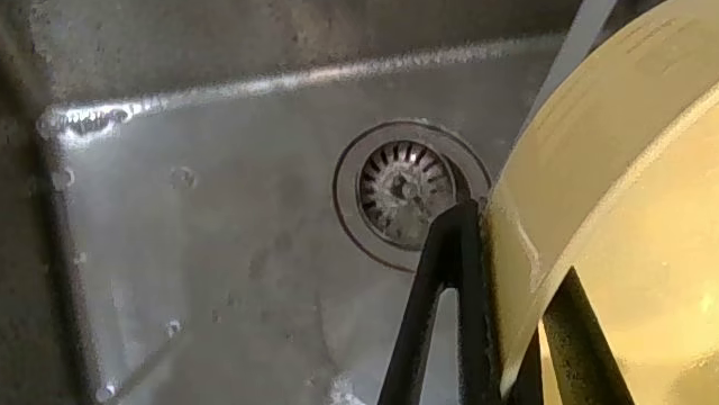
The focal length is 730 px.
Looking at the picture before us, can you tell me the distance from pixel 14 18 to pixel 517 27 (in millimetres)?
336

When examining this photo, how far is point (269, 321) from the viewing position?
48.2 cm

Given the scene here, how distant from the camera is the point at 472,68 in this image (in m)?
0.568

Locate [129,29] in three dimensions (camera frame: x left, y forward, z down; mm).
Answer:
(133, 455, -100)

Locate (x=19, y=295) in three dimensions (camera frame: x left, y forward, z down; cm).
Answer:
(16.3, 36.8, 4.6)

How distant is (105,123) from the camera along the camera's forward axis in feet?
1.681

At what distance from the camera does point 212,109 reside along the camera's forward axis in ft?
1.729

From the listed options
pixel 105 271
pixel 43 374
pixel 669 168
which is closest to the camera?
pixel 669 168

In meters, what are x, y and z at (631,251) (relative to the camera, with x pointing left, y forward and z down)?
(-0.057, 0.148, 0.010)

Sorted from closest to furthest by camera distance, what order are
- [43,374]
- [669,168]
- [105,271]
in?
[669,168] < [43,374] < [105,271]

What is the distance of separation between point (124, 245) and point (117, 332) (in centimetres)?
5.7

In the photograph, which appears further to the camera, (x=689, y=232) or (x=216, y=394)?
(x=216, y=394)

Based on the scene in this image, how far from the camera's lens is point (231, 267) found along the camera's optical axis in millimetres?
493

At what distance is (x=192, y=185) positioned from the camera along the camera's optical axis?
50.8 cm

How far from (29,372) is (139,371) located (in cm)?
11.2

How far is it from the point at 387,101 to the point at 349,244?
0.376ft

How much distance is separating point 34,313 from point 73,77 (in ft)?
0.529

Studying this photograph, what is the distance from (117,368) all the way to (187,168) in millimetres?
140

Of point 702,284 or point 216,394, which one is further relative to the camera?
point 216,394

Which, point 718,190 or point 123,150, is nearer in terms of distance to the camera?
point 718,190

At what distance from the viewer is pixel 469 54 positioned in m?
0.567

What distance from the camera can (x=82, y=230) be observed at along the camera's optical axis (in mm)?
487

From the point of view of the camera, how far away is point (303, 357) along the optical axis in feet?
1.559
